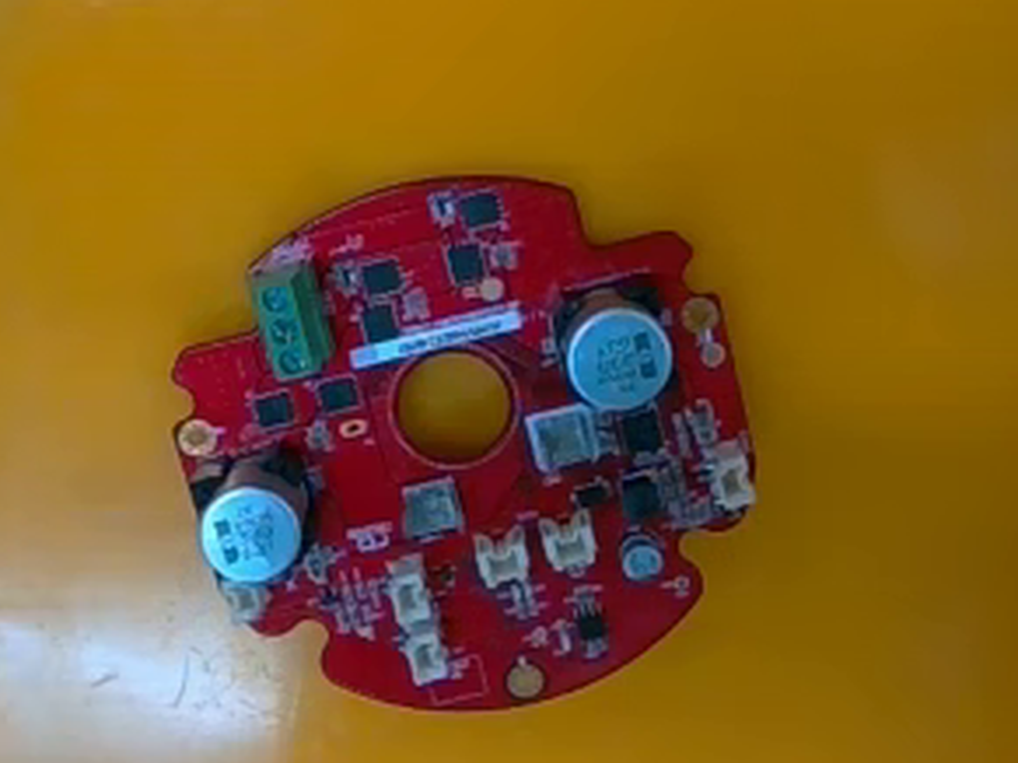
Edge to edge, how wide is the circuit board at pixel <456, 432> in cm? Roughly is fine. Answer: 9
Guess how far the circuit board at pixel <456, 432> is from the lens. Give it in cm. Roughly is fine. Answer: 23
